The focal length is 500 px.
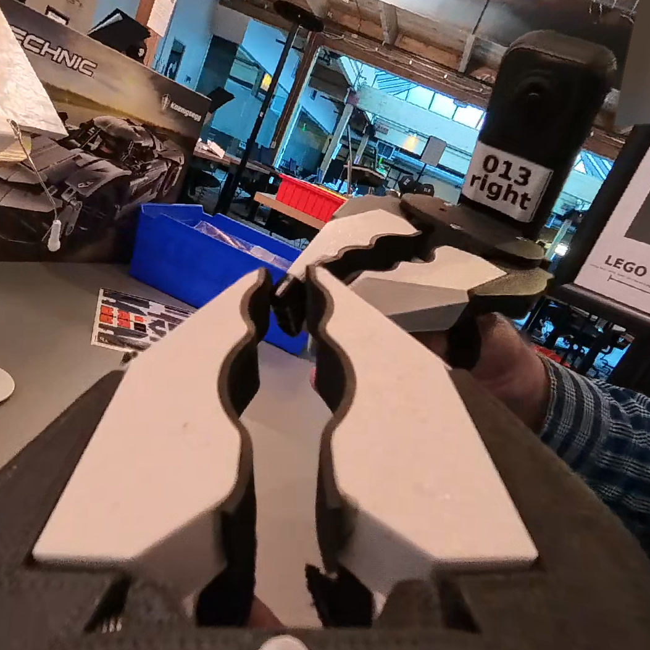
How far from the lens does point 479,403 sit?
0.089m

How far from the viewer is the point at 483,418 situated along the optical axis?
0.284 feet

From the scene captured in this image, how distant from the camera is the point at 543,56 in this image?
0.213m

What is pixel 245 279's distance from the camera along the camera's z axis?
0.123 metres

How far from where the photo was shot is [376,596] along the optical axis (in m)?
0.085

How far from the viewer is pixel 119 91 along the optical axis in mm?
567

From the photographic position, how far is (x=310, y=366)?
657 millimetres

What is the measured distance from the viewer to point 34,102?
0.375m
